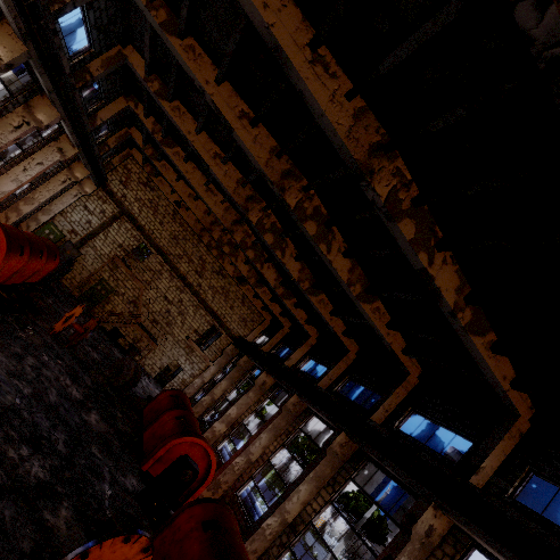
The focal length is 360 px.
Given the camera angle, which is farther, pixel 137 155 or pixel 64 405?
pixel 137 155

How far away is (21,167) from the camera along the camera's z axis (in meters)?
17.4

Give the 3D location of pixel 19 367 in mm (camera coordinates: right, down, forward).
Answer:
(-8264, 2747, 10981)

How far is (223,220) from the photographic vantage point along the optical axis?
21.2m

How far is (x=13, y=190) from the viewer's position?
17.3 meters

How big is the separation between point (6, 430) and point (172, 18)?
1253 cm

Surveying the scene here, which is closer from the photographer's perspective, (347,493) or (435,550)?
(435,550)

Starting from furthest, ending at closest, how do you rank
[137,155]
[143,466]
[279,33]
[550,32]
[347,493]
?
[347,493], [137,155], [143,466], [279,33], [550,32]

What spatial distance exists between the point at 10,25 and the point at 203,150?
7.80 m

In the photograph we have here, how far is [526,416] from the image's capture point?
1097 cm

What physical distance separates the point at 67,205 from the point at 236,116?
19.5m

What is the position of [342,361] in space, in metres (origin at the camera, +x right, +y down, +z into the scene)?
(3.14, 4.23, 19.10)

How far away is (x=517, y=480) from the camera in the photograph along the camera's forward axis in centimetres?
1004

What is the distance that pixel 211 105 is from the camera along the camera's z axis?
12219 mm

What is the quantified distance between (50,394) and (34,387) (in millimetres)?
689

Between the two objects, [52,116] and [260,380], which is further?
[260,380]

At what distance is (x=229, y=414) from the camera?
21545mm

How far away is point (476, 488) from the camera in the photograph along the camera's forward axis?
947 centimetres

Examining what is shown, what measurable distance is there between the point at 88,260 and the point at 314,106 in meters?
23.9

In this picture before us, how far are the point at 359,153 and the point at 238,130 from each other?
5197 millimetres

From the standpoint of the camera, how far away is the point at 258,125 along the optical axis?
40.9 feet

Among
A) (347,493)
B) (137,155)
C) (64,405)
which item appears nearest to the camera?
(64,405)

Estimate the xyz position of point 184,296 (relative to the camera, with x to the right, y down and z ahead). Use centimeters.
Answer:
(-790, 134, 2938)
